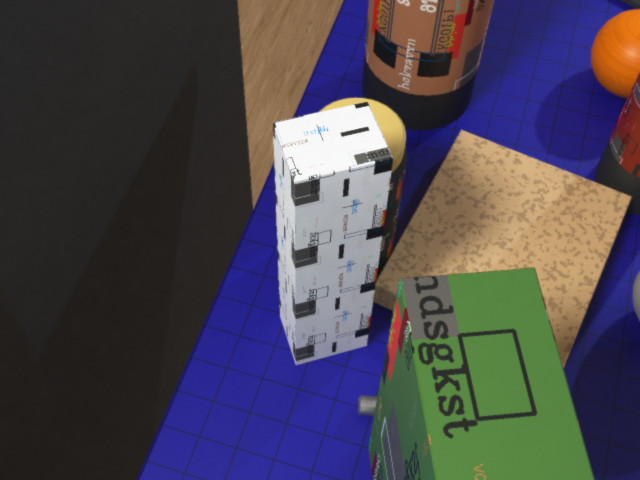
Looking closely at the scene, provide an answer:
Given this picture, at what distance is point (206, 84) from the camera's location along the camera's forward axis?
101.5 centimetres

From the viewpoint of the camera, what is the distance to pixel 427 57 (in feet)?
2.040

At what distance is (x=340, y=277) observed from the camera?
1.633 ft

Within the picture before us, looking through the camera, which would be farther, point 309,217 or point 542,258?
point 542,258

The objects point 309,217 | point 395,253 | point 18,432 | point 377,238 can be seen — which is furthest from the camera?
point 18,432

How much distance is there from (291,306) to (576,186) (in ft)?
0.784

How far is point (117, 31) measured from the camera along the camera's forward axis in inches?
29.51

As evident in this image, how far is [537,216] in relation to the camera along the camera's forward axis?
0.617m

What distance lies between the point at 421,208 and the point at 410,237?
26 millimetres

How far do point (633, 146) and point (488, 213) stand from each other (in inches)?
4.20

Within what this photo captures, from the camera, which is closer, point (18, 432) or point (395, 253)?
point (395, 253)

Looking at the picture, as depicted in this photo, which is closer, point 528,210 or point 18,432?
point 528,210

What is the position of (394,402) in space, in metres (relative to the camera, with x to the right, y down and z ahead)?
(0.035, 0.077, 0.419)

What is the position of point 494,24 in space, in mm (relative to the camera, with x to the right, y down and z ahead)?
(148, -183, 754)

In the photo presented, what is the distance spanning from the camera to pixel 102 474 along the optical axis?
3.341 feet

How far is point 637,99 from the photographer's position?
581mm

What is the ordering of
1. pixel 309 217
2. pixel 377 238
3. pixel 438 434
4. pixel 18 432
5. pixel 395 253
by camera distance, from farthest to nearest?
pixel 18 432
pixel 395 253
pixel 377 238
pixel 309 217
pixel 438 434

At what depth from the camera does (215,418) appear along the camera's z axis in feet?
1.819

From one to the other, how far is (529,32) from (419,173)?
0.601ft

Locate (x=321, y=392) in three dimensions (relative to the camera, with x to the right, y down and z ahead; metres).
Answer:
(0.001, 0.097, 0.566)

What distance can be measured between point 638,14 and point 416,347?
0.432m

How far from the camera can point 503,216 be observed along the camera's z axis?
616 mm
